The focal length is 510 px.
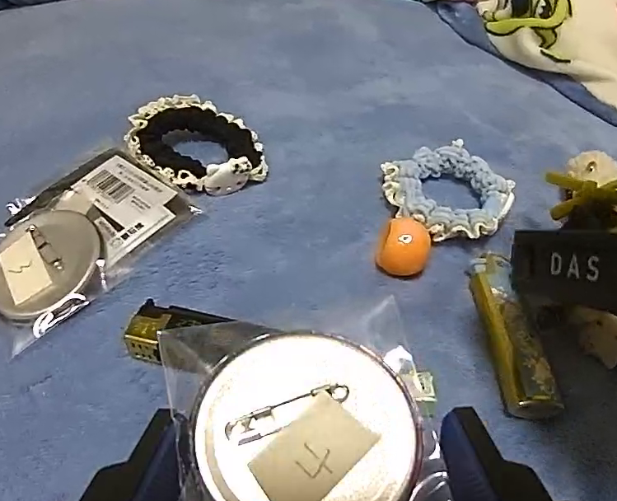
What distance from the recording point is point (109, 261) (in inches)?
7.68

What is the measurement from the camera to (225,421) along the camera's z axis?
106 mm

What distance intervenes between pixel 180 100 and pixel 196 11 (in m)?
0.24

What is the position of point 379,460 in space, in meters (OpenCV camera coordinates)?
(0.015, 0.044, 0.099)

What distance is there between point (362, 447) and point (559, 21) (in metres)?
0.39

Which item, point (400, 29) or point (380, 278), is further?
point (400, 29)

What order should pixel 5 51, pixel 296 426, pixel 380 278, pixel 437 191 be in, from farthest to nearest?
pixel 5 51
pixel 437 191
pixel 380 278
pixel 296 426

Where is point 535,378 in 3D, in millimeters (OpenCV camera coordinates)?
(79, 44, 159)

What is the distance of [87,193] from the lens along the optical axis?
0.22 m

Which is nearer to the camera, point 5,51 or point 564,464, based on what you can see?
point 564,464

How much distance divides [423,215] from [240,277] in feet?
0.28

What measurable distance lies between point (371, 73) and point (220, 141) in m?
0.15

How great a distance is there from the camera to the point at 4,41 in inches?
15.88

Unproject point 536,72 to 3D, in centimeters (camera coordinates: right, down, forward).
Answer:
(19.1, -15.3, 38.0)

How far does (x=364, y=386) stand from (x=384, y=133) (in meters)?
0.21

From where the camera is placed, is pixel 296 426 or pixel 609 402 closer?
pixel 296 426

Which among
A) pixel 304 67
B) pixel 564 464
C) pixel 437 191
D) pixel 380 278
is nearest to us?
pixel 564 464

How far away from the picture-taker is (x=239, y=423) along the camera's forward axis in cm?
10.5

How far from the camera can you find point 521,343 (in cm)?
17.0

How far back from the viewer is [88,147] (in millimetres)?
265

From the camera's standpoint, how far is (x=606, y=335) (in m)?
0.17

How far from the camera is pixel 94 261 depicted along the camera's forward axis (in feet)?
0.62

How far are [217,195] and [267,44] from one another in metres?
0.20
